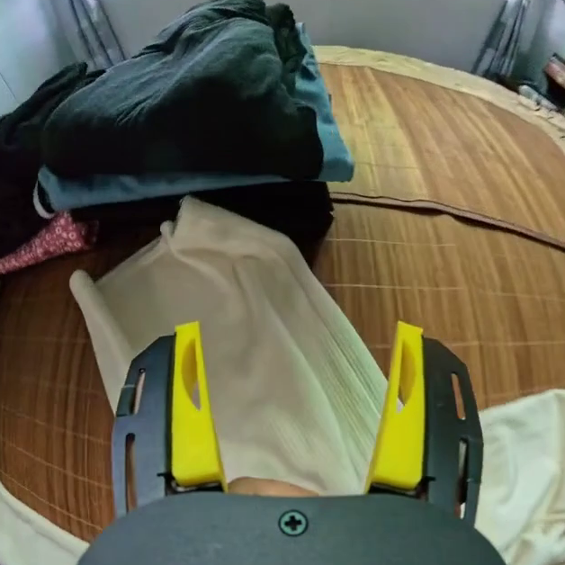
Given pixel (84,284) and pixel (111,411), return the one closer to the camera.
The nearer one is pixel (111,411).
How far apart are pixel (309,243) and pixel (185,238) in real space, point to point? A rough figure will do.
About 148 mm.
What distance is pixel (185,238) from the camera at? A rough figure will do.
Depth: 294 mm.
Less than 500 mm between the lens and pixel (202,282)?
yes
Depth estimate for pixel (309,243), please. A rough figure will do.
Its depth is about 306 mm.
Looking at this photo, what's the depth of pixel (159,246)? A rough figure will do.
About 309 mm from the camera.
